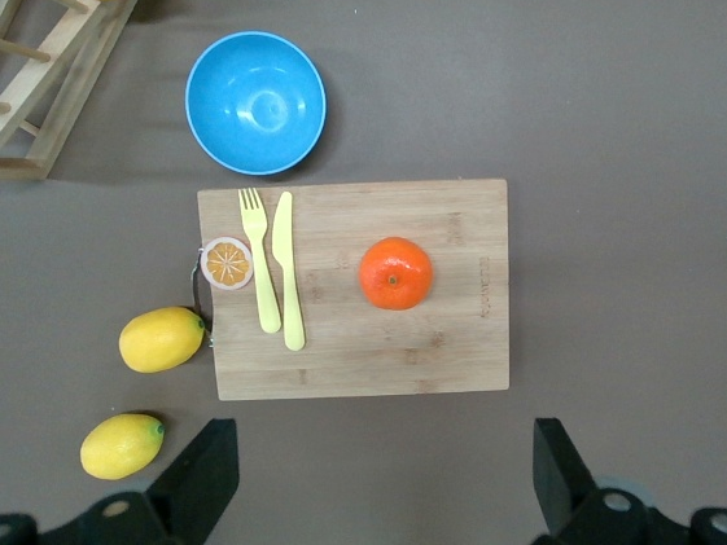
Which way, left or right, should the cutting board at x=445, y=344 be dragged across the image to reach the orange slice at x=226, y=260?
left
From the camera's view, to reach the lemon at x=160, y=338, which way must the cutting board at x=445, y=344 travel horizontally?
left
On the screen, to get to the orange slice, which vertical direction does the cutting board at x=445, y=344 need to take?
up
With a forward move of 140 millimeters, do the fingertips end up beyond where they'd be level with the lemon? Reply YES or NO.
NO
